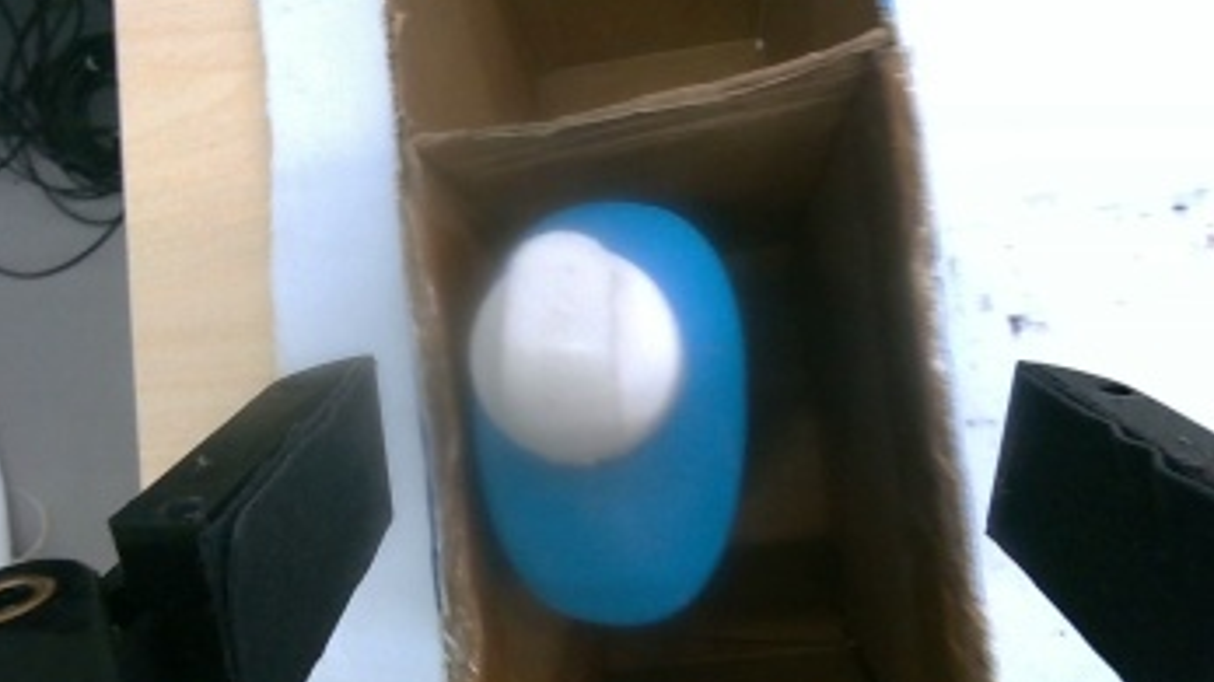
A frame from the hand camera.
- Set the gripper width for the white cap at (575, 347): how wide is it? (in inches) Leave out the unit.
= 1.2
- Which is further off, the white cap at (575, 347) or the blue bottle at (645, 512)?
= blue bottle
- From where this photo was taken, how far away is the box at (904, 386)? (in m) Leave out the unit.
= 0.151
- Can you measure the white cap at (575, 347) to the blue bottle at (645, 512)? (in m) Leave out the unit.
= 0.040
